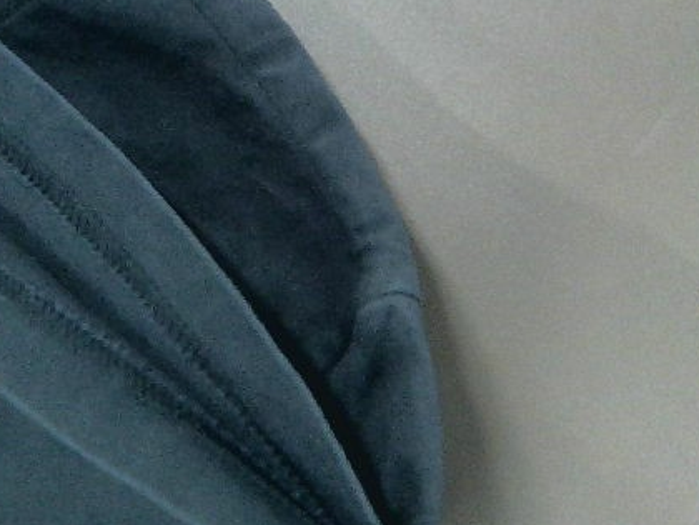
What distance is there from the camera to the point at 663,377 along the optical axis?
0.197m

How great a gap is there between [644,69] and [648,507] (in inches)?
4.31

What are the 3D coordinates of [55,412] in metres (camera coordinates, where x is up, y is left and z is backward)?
(-0.040, 0.078, -0.205)

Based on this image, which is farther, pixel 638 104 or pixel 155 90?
pixel 155 90

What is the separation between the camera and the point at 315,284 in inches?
8.23

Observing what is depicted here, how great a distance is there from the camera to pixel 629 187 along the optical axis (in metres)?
0.194

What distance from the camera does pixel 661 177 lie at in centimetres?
19.4

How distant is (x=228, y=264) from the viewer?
0.689ft

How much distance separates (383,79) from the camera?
0.199 m

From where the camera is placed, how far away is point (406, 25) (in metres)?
0.197

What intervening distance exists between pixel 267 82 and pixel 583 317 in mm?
106

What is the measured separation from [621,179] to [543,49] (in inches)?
1.51

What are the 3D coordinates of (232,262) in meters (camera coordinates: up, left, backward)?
(0.000, 0.032, -0.210)

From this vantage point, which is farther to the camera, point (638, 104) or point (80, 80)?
point (80, 80)

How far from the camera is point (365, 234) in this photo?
20.8cm

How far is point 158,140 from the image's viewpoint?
0.213 m

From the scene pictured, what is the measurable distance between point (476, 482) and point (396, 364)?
0.037 meters

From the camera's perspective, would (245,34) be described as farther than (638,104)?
Yes

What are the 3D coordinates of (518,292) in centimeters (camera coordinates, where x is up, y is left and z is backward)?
(-0.8, -4.3, -19.9)

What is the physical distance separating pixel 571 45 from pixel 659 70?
0.022 m

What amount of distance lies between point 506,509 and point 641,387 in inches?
1.81
